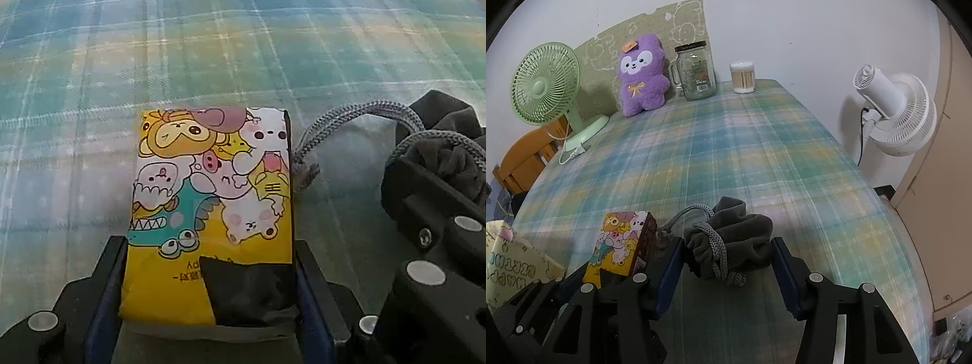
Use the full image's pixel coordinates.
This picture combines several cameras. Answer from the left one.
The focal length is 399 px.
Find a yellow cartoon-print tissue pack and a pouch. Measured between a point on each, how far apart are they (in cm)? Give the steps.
Yellow cartoon-print tissue pack: at (213, 185), depth ~ 11.4 cm
Pouch: at (453, 146), depth ~ 10.8 cm
Offset in the image plane ~ 7.6 cm
Depth offset = 11.4 - 10.8 = 0.6 cm
Distance = sqrt(offset in the image plane**2 + depth offset**2) = sqrt(7.6**2 + 0.6**2) = 7.6 cm
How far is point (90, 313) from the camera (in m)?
0.079
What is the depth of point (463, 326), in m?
0.044
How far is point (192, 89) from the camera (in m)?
0.192
